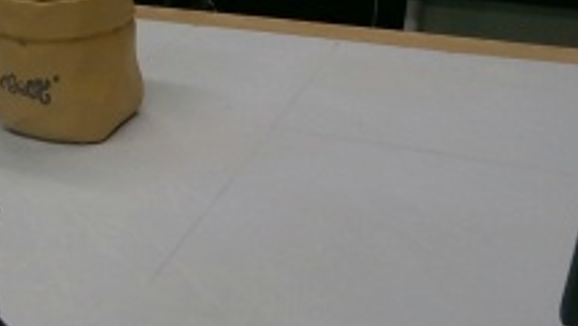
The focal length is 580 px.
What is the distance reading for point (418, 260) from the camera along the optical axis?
0.231 meters

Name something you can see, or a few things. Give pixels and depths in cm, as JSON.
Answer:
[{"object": "pouch", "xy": [60, 57], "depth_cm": 27.8}]

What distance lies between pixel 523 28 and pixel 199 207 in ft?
5.291

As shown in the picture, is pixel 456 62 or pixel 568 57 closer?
pixel 456 62

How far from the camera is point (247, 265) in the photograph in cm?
22.4

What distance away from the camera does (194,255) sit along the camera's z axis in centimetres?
22.9

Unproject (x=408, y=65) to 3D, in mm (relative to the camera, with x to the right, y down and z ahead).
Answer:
(79, -65, 407)

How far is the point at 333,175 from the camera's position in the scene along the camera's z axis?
28.4cm

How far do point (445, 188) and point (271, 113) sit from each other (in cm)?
11.1

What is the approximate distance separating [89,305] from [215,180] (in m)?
0.093

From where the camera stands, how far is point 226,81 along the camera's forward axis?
380mm

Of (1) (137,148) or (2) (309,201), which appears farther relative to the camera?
(1) (137,148)

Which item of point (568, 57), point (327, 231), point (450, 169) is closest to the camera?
point (327, 231)

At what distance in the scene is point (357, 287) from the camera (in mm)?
216

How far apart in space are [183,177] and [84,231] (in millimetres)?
58

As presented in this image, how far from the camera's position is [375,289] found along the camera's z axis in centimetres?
21.6

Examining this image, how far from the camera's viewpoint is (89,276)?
0.704 ft

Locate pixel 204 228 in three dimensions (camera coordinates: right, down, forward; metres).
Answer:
(-0.036, 0.028, 0.244)
